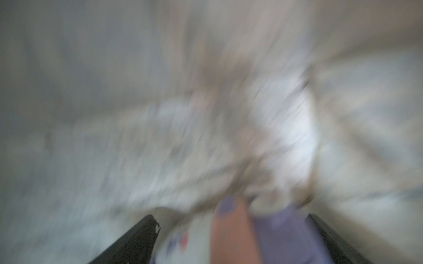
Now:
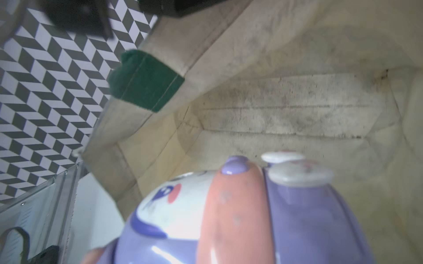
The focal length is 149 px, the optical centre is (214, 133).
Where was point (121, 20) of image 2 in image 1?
out of view
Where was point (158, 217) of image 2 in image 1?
moved
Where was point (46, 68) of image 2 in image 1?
out of view
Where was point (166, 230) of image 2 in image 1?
moved
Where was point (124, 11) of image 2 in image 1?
out of view
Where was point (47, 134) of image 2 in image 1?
out of view
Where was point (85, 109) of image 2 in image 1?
out of view
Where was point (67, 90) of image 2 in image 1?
out of view
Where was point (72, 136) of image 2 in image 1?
out of view
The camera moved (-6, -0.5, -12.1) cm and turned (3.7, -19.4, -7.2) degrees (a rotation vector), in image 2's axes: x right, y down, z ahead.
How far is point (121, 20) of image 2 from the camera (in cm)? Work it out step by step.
Match in image 1: out of view, so can't triangulate
Estimated depth ~ 31.5 cm
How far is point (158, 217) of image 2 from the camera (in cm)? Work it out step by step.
Match in image 1: it moved, so can't triangulate
Estimated depth ~ 6.6 cm
